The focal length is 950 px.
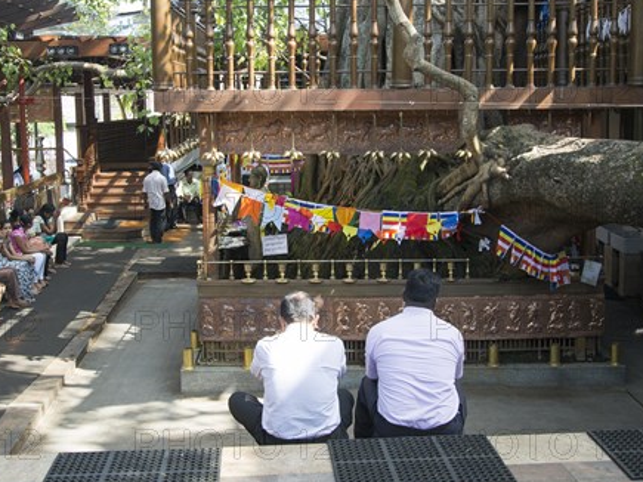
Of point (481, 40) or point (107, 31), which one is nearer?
point (481, 40)

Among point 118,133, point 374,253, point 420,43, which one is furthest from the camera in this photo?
point 118,133

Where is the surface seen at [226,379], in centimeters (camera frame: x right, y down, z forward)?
(-100, 147, 1003)

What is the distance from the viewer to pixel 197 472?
5189 millimetres

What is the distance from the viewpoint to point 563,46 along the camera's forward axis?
10708mm

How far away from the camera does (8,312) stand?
12.7 m

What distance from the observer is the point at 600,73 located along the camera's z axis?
34.2 feet

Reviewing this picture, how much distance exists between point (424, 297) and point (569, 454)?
121 centimetres

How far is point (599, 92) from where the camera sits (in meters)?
9.99

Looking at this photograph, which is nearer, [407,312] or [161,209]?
[407,312]

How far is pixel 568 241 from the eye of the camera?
32.5 ft

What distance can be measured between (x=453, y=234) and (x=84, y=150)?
13788 millimetres

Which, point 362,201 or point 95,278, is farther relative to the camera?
point 95,278

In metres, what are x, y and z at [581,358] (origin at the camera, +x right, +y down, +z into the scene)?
(2.82, 1.27, 10.42)

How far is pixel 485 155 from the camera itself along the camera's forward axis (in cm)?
935

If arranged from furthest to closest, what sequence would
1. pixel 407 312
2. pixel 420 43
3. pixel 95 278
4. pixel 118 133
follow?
pixel 118 133
pixel 95 278
pixel 420 43
pixel 407 312

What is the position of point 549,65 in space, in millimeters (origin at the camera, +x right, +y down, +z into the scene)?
(2401, -1851, 10096)

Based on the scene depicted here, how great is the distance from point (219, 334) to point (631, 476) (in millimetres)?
5825

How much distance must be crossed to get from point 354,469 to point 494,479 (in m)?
0.75

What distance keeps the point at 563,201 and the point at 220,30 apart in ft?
32.7

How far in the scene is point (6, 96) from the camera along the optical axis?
17782mm

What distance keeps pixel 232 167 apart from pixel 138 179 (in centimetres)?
806

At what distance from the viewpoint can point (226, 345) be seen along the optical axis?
10338mm
